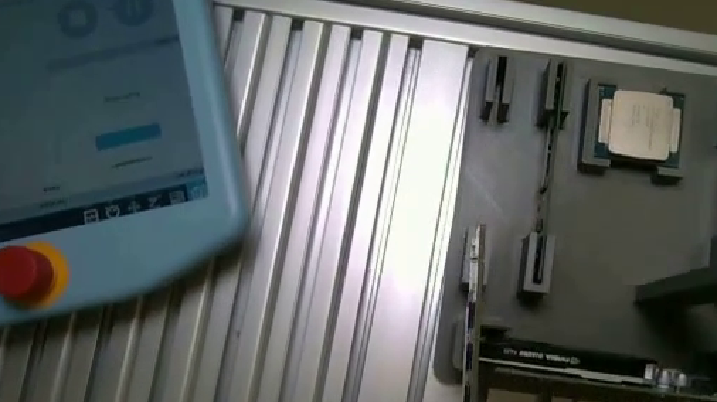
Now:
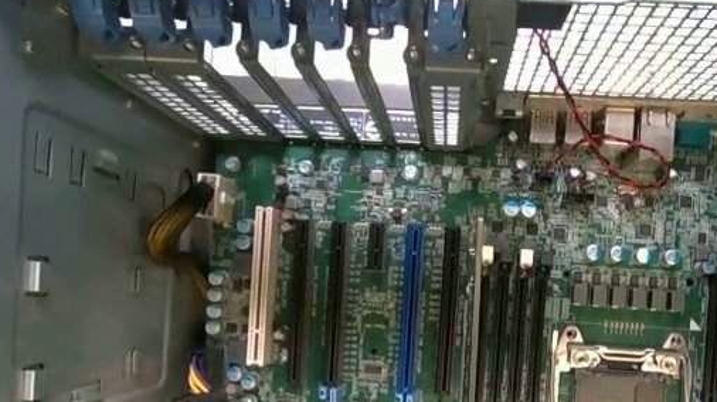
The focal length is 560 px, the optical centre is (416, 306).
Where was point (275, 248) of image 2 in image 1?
out of view
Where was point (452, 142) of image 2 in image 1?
out of view
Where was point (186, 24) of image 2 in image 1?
out of view
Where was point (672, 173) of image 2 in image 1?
out of view
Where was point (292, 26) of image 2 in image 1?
out of view
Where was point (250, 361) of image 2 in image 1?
out of view
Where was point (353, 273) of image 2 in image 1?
out of view
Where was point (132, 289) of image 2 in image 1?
out of view
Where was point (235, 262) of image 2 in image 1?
out of view
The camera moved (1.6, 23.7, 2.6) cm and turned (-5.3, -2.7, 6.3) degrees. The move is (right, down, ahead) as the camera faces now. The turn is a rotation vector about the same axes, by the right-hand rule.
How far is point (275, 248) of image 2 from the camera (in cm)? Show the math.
Same point in image 1: out of view, so can't triangulate
Depth ≈ 30.3 cm
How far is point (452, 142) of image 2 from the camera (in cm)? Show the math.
Same point in image 1: out of view, so can't triangulate
Depth ≈ 28.7 cm
